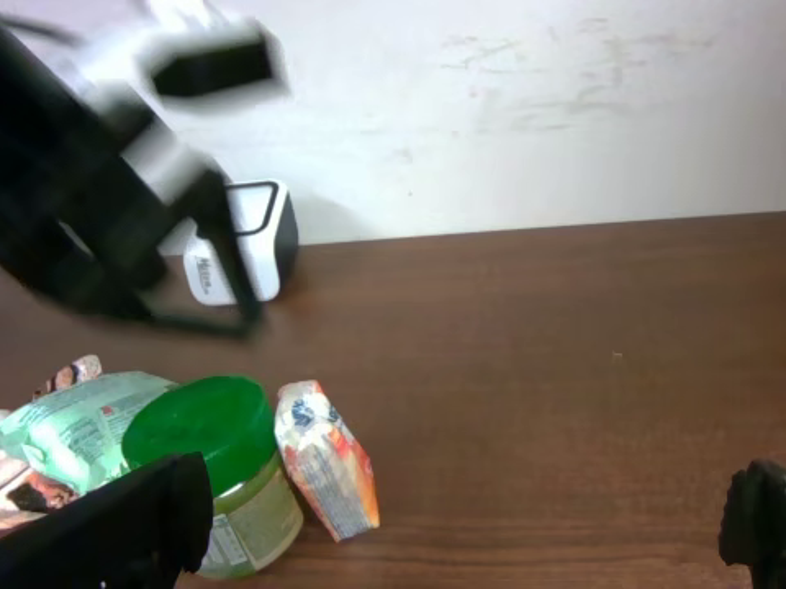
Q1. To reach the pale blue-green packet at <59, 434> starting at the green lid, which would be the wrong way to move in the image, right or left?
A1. right

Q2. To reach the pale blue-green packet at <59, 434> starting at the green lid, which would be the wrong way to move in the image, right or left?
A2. right

